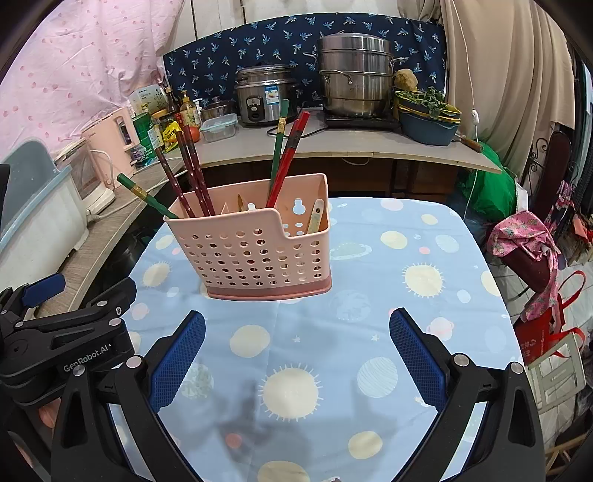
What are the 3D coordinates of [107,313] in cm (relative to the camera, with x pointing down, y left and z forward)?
(3.5, 10.3, 8.9)

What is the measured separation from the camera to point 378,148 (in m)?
0.60

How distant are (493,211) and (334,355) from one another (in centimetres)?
91.8

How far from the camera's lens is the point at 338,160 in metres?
0.69

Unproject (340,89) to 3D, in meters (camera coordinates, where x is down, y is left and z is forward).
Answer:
(-0.546, -0.143, 0.637)

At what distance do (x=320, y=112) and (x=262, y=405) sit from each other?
109.8cm

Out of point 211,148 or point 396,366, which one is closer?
point 396,366

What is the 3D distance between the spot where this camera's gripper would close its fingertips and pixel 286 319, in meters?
0.17

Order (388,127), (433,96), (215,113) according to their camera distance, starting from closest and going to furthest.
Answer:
(433,96) < (388,127) < (215,113)

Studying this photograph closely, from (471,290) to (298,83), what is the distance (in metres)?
1.13

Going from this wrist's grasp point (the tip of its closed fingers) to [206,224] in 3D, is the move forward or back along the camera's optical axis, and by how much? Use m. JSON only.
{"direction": "forward", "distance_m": 0.094}

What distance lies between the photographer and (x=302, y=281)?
0.967 feet

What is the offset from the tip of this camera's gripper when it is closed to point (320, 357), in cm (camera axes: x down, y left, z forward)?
(8.9, -2.5, 11.5)

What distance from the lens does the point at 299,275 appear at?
285 mm

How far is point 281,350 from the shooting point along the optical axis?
0.839 feet

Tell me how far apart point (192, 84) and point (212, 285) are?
1.21 metres

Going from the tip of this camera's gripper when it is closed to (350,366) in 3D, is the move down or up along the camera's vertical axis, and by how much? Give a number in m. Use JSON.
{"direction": "down", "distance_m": 0.096}

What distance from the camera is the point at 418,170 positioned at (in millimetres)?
697

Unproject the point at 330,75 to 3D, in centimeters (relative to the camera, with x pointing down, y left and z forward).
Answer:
(-59.1, -11.2, 61.5)

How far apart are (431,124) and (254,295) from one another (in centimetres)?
70.8

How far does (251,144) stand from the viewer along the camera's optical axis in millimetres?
689

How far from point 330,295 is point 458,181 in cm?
83.2

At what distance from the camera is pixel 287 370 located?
23.6 cm

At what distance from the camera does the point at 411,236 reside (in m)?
0.37

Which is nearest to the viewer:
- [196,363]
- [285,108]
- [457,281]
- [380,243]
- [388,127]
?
[285,108]

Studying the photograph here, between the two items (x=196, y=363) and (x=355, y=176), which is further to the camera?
(x=355, y=176)

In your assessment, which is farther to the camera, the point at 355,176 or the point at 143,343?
the point at 355,176
